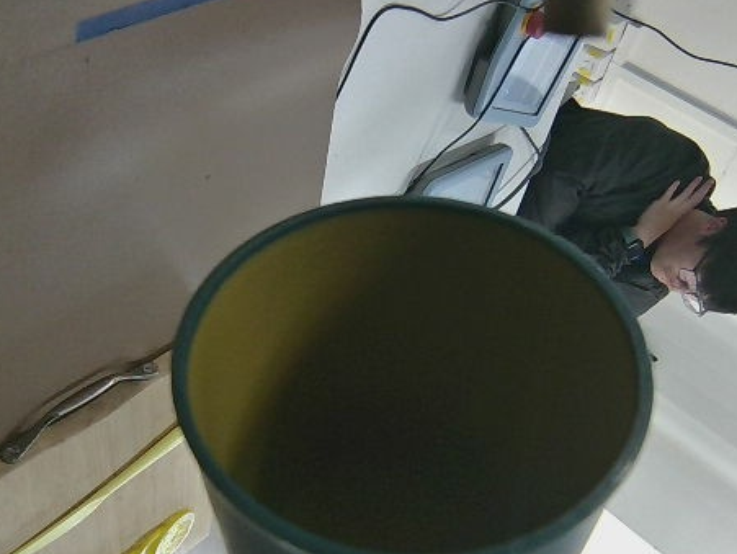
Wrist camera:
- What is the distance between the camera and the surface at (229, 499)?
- 0.106 m
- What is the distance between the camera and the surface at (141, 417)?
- 0.560 m
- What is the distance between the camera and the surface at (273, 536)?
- 0.102 m
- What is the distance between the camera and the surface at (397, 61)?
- 0.780 m
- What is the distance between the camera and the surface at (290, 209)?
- 0.580 m
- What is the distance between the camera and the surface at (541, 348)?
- 0.155 m
